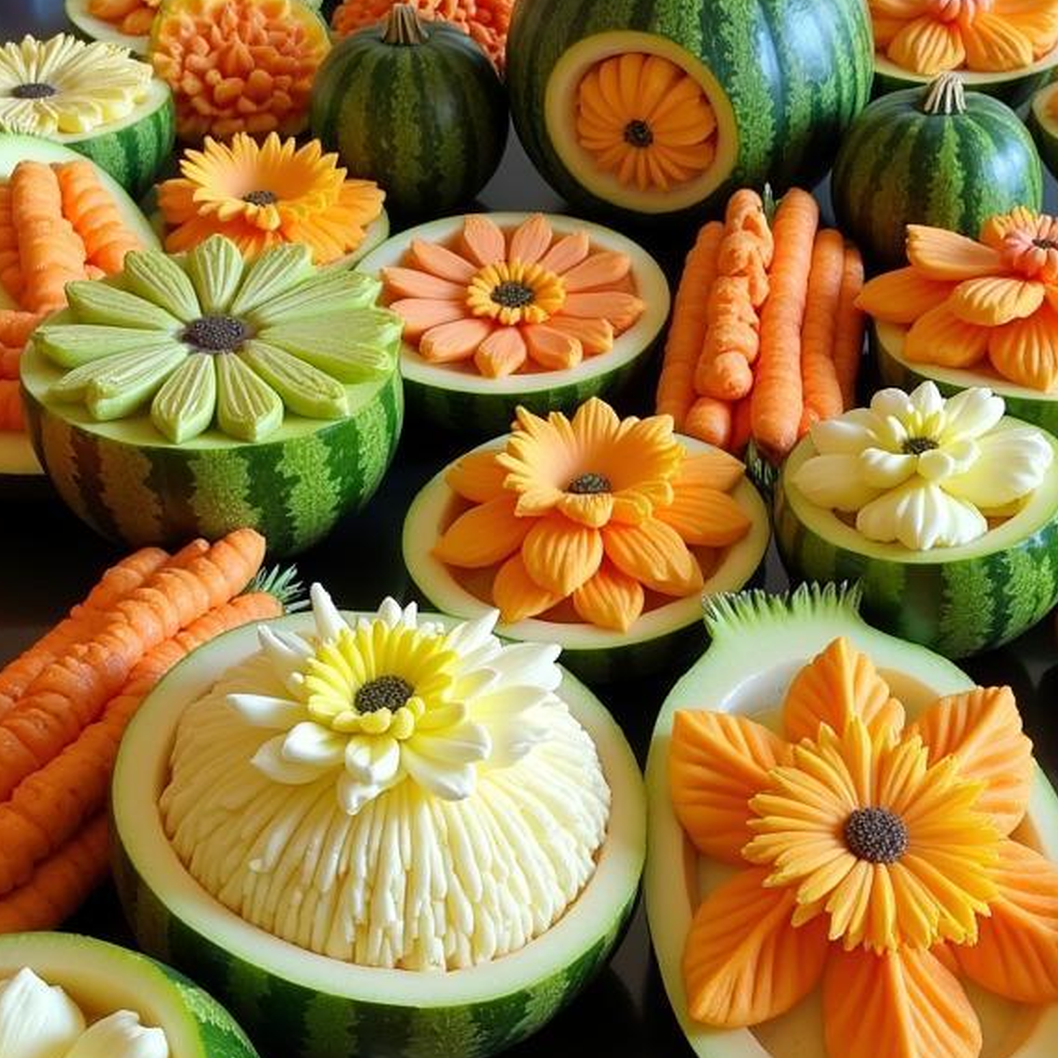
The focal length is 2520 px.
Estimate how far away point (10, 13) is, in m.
2.080
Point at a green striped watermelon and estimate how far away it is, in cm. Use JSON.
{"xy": [793, 1040], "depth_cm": 114.4}
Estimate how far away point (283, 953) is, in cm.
112.4
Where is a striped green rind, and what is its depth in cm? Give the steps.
Location: (344, 990)
Edges: (116, 864), (594, 975)
Apparent size = √((594 - 116)² + (975 - 864)²) = 491 px
Real size ≈ 22.1 cm
Depth = focal length × real size / apparent size = 2520 × 22.1 / 491 = 113.4 cm
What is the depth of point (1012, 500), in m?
1.337
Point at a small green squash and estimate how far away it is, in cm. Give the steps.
Location: (411, 114)
Edges: (357, 32), (470, 203)
Apparent size = √((470 - 357)² + (203 - 32)²) = 205 px
Real size ≈ 13.7 cm
Depth = focal length × real size / apparent size = 2520 × 13.7 / 205 = 168.4 cm
